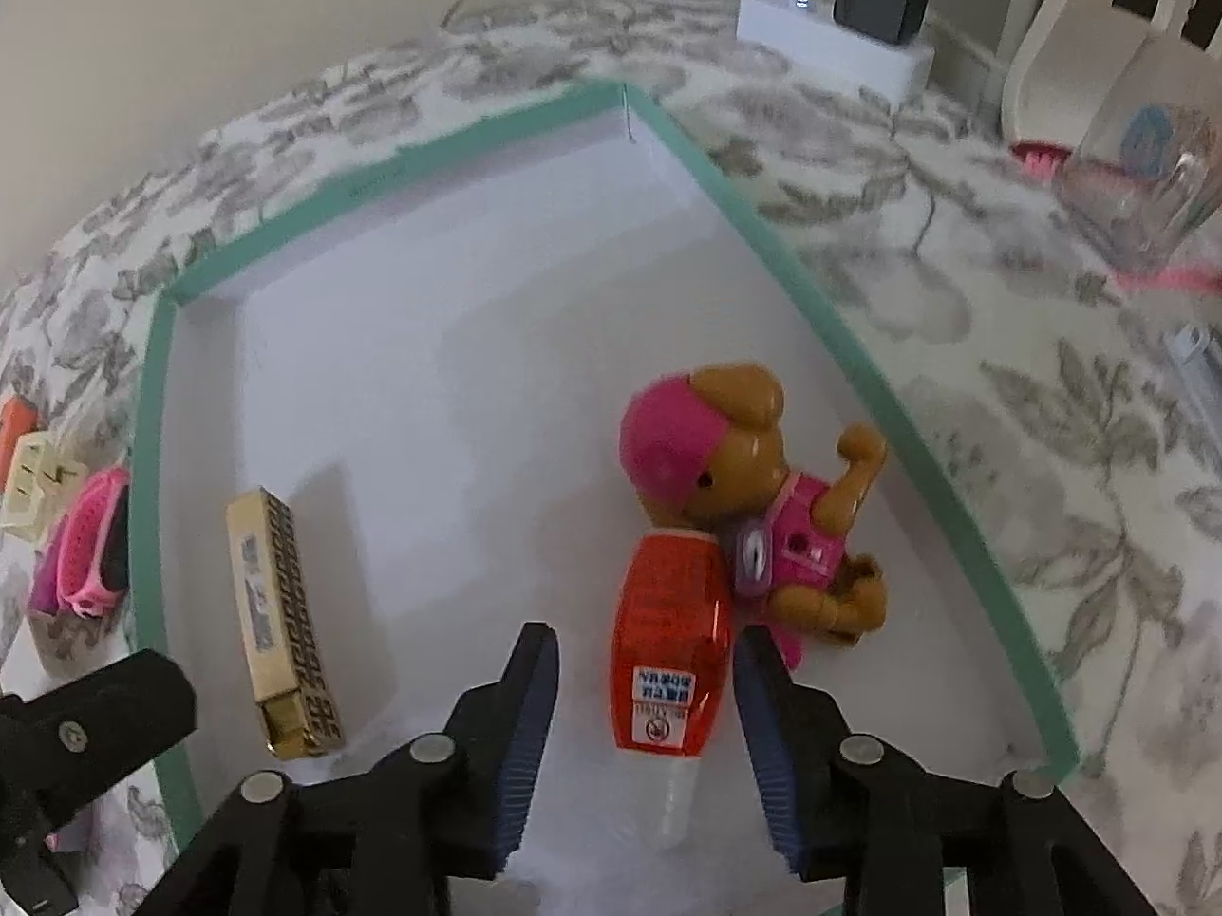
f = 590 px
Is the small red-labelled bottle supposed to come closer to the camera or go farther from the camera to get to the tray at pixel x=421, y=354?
Farther.

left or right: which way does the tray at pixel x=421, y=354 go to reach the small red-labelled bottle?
Right.

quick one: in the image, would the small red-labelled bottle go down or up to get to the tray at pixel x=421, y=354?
Up.

